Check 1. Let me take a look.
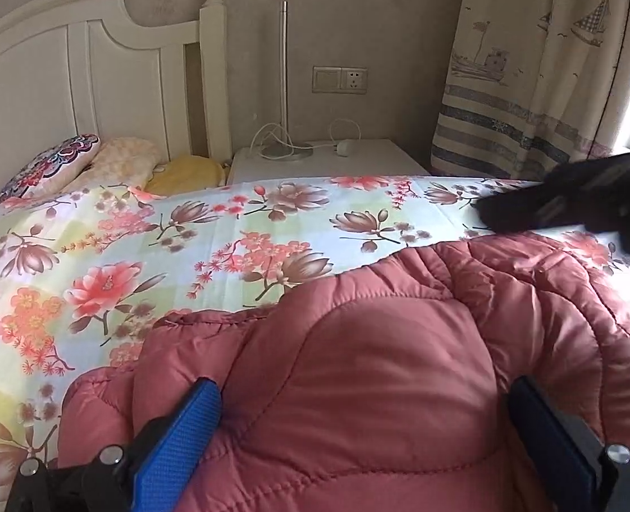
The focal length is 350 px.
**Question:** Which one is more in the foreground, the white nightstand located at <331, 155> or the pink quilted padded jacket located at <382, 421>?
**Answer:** pink quilted padded jacket

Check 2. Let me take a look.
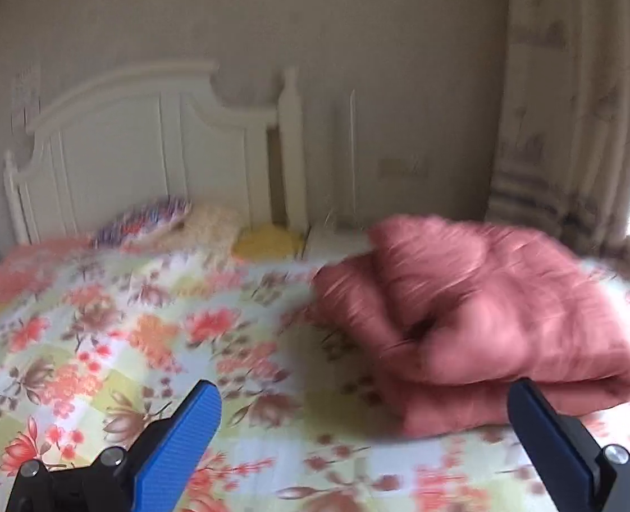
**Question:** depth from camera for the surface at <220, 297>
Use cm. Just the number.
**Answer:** 46.9

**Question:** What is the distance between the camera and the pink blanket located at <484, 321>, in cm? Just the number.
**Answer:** 19.2

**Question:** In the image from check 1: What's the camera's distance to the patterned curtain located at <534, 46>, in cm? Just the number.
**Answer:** 59.2

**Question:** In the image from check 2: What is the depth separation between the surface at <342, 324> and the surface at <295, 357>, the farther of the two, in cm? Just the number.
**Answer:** 6.0

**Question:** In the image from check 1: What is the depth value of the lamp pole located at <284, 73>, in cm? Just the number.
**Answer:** 89.4

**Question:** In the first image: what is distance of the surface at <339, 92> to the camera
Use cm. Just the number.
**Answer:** 102.6

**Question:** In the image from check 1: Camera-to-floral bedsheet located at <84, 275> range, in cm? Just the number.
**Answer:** 29.4

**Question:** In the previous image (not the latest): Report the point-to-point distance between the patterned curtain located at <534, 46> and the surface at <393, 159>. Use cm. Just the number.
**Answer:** 51.4

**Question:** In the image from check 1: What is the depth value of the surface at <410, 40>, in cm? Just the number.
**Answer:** 94.7

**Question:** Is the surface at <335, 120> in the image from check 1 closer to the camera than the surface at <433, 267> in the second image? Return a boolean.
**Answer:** False

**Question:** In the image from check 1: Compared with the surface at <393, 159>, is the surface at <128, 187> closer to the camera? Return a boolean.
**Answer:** True

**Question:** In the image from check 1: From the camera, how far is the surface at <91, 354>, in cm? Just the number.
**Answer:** 22.0

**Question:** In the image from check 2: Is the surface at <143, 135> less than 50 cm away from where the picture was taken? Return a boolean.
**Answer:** False

